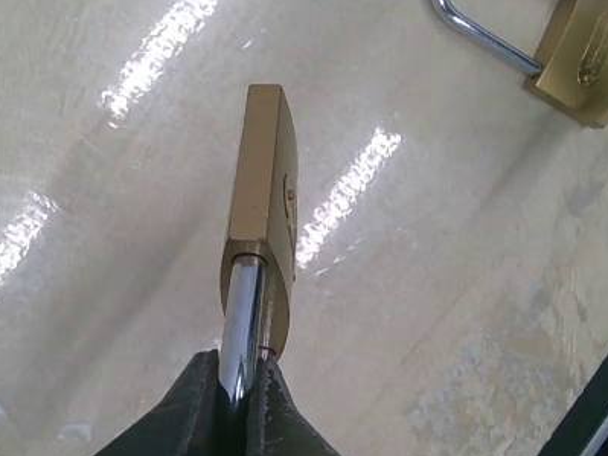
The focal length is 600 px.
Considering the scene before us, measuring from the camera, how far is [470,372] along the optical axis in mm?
304

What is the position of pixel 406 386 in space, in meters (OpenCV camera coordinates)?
(0.051, 0.079, 0.294)

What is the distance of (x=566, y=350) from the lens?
320mm

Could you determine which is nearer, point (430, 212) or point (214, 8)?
point (214, 8)

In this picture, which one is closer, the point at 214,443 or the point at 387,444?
the point at 214,443

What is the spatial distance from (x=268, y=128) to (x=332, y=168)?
5.11 inches

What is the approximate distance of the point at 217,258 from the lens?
26.4cm

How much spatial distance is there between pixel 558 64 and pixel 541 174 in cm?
5.3

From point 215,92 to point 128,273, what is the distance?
8.7 cm

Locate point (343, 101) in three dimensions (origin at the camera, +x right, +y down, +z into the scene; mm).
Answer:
(18, -57, 276)

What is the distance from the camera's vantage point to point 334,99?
0.275 m

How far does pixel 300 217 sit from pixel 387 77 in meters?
0.076

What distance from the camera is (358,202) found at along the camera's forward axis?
0.282 m

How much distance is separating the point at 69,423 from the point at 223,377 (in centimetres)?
16.5

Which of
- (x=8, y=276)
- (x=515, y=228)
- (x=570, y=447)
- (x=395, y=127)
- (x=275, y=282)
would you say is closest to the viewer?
(x=275, y=282)

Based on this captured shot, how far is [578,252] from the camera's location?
1.041ft

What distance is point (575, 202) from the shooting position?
0.314 meters

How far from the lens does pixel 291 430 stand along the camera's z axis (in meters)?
0.094

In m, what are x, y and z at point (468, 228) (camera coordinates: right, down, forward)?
(0.081, 0.000, 0.298)

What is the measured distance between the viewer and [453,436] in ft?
0.998

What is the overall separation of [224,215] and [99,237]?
0.055m

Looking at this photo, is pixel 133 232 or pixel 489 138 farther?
pixel 489 138

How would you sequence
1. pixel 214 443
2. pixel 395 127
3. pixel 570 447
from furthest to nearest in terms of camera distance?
1. pixel 570 447
2. pixel 395 127
3. pixel 214 443
